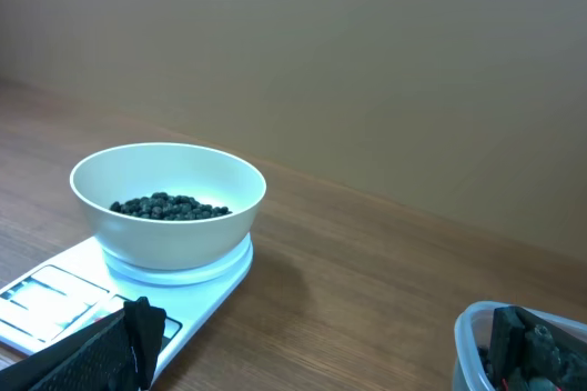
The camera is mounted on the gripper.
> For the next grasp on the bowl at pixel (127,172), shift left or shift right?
Left
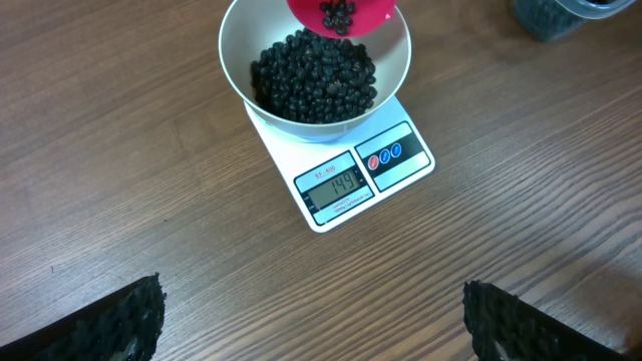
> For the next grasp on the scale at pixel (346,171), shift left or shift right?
Right
